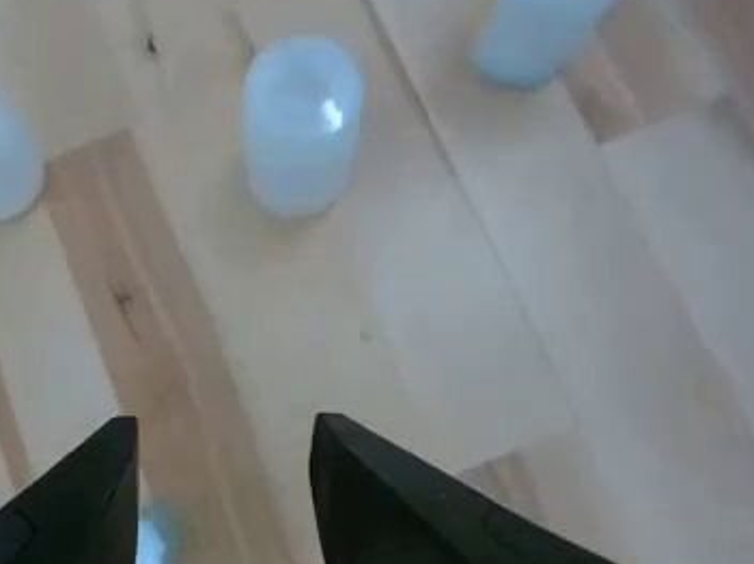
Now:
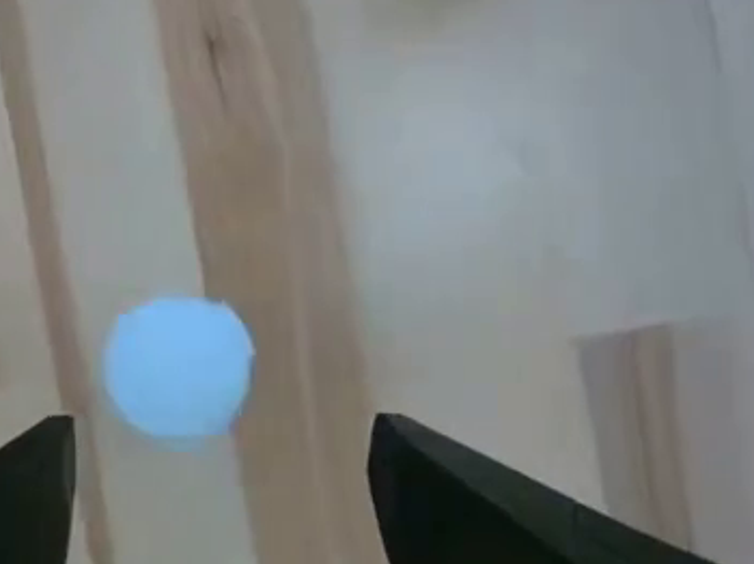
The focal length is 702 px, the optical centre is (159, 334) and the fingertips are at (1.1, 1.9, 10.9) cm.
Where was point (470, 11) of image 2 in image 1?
[310, 243]
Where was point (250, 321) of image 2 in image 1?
[181, 520]
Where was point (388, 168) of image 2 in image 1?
[272, 364]
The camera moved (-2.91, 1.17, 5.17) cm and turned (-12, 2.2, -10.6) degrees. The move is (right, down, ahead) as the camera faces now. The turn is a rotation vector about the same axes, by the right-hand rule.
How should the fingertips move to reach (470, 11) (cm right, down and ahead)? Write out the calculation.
Same point in image 1: (310, 243)
Lens distortion: small
Without the rotation = (310, 243) rotated by (12, -2.2, 10.6) degrees = (317, 118)
Disparity in x = 317 - 470 = -153 px
Pixels from centre = 317 - 159 = 158 px
Depth = (focal length × move right - pixels from centre × move ahead) / disparity = (702 × (-2.91) - 158 × 5.17) / (-153) = (-2042.82 - 816.86) / (-153) = -2859.68 / (-153) = 18.7 cm
Right of the camera ≈ 8.4 cm
Down from the camera ≈ -8.7 cm
Offset = (right, down, depth) - fingertips = (8.4, -8.7, 18.7) - (1.1, 1.9, 10.9) = (7.3, -10.6, 7.8) cm
Would the fingertips close on that exact spot? no
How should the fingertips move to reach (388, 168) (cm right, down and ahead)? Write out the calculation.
Same point in image 1: (272, 364)
Lens distortion: small
Without the rotation = (272, 364) rotated by (12, -2.2, 10.6) degrees = (252, 235)
Disparity in x = 252 - 388 = -136 px
Pixels from centre = 252 - 159 = 93 px
Depth = (focal length × move right - pixels from centre × move ahead) / disparity = (702 × (-2.91) - 93 × 5.17) / (-136) = (-2042.82 - 480.81) / (-136) = -2523.63 / (-136) = 18.6 cm
Right of the camera = (x - centre x) × depth / focal length = (388 - 159) × 18.6 / 702 = 6.1 cm
Down from the camera = (y - centre y) × depth / focal length = (168 - 334) × 18.6 / 702 = -4.4 cm
Offset = (right, down, depth) - fingertips = (6.1, -4.4, 18.6) - (1.1, 1.9, 10.9) = (5.0, -6.3, 7.7) cm
Would the fingertips close on that exact spot? no
